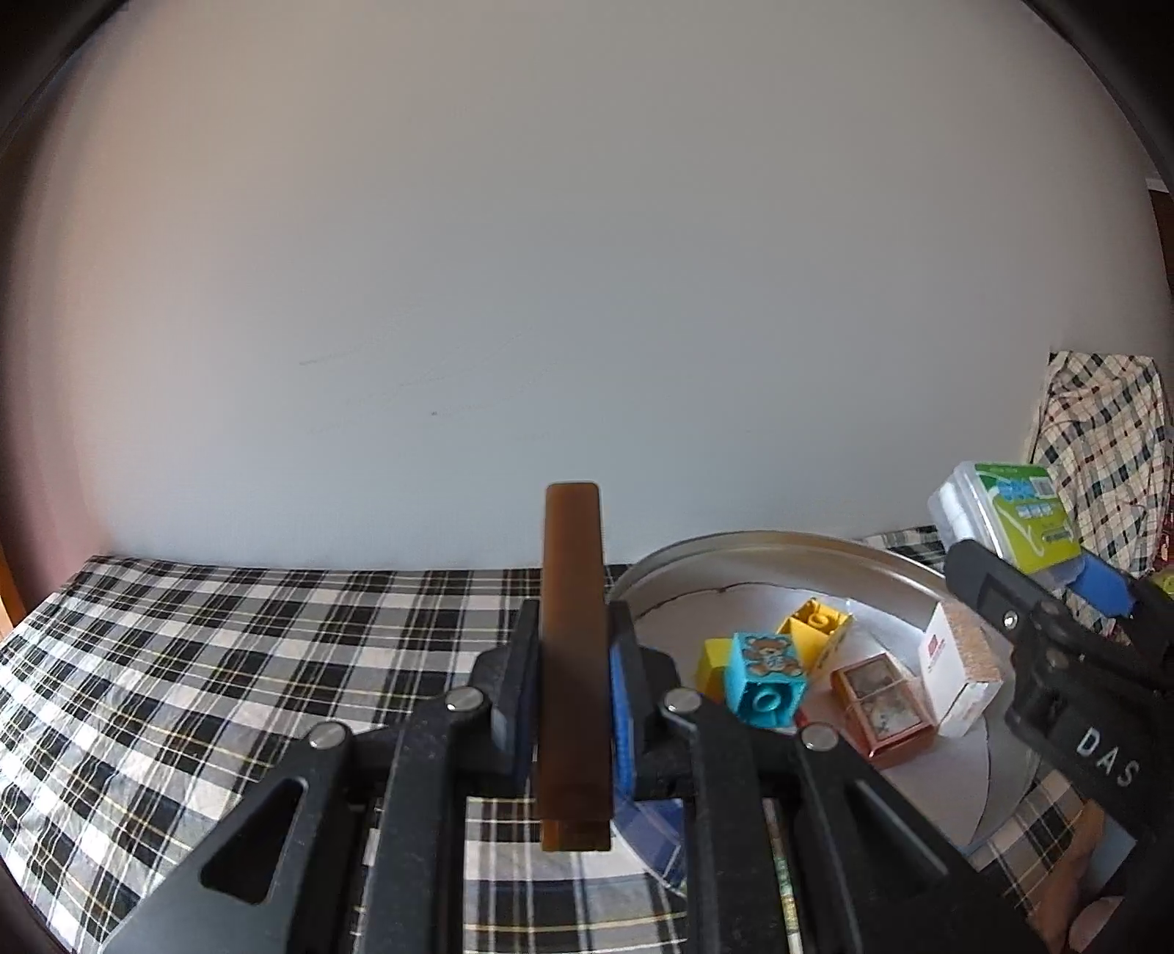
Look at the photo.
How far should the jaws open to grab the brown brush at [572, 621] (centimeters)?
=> 1.5 cm
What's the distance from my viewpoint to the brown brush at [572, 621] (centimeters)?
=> 10.5 cm
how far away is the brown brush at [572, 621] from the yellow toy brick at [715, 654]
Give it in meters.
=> 0.161 m
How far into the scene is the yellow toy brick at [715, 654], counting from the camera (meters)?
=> 0.233 m
